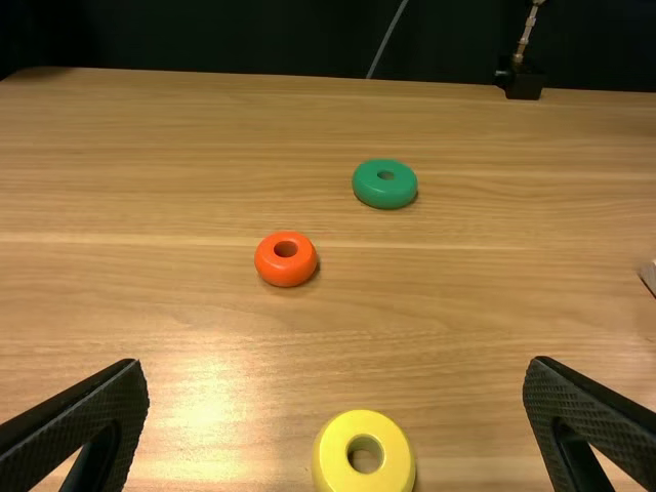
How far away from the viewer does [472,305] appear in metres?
0.274

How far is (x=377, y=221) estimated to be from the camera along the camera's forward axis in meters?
0.336

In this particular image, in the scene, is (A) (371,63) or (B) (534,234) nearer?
(B) (534,234)

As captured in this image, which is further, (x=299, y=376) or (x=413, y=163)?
(x=413, y=163)

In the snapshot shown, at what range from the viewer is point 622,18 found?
60.0 centimetres

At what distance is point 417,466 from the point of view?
0.640ft

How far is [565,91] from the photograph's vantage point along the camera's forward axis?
1.898 feet

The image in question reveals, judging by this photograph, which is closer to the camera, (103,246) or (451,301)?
(451,301)

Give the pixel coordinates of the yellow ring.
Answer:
(334, 455)

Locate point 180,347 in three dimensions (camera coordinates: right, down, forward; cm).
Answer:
(-9.0, 6.2, 23.8)

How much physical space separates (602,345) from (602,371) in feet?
0.068

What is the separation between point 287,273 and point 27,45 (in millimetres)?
550

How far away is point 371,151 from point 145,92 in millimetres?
304

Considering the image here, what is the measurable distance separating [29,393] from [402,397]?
20.2cm

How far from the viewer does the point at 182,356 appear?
234 millimetres

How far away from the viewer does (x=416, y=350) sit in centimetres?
24.6

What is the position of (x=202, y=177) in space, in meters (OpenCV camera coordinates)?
(-0.119, -0.061, 0.371)

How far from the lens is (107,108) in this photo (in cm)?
46.7
